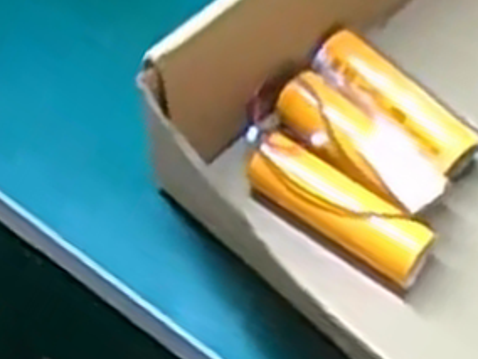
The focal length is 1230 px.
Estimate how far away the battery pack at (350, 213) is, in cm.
44.0
